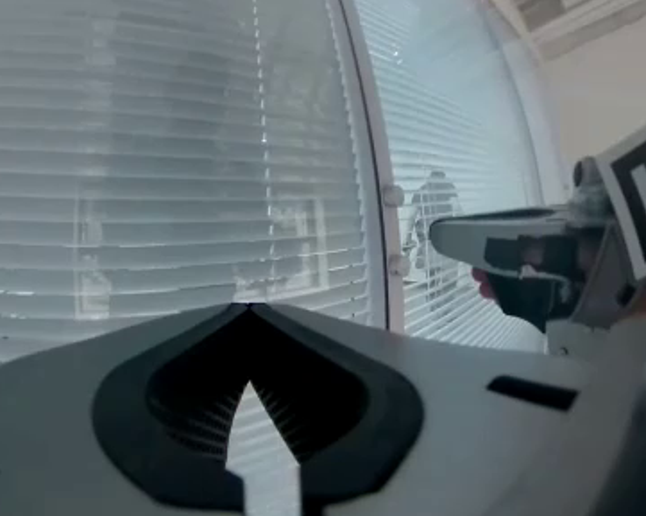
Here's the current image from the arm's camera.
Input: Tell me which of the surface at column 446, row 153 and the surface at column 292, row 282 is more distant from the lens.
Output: surface at column 446, row 153
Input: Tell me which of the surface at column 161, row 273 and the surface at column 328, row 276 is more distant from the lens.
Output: surface at column 328, row 276
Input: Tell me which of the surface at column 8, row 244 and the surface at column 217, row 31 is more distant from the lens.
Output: surface at column 217, row 31
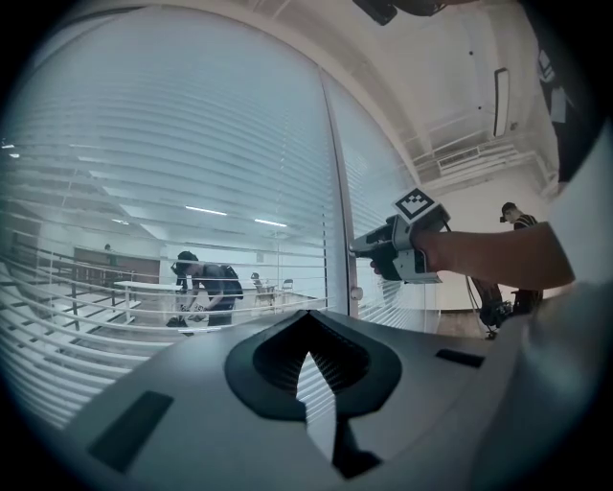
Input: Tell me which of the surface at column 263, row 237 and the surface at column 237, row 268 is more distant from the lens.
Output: surface at column 263, row 237
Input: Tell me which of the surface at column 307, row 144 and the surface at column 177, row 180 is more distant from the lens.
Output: surface at column 307, row 144
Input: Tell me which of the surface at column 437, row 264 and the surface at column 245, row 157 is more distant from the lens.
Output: surface at column 245, row 157
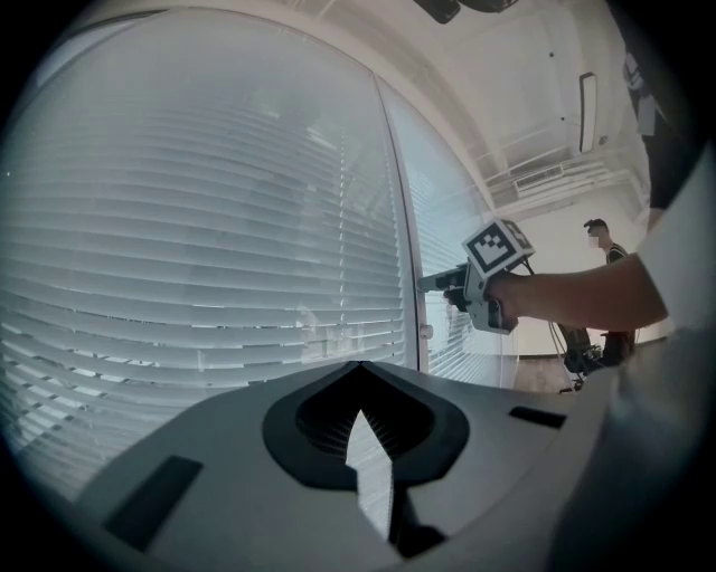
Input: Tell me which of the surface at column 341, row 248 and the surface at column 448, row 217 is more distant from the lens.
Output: surface at column 448, row 217
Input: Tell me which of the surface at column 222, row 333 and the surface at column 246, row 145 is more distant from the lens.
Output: surface at column 246, row 145
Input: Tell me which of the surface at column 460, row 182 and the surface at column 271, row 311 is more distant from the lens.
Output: surface at column 460, row 182
